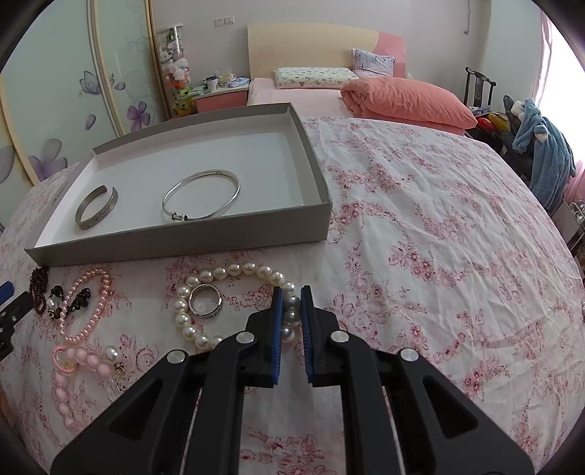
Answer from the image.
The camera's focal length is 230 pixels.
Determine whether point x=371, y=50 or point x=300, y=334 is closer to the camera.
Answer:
point x=300, y=334
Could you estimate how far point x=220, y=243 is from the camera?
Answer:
13.9 cm
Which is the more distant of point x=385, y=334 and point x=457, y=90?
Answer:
point x=457, y=90
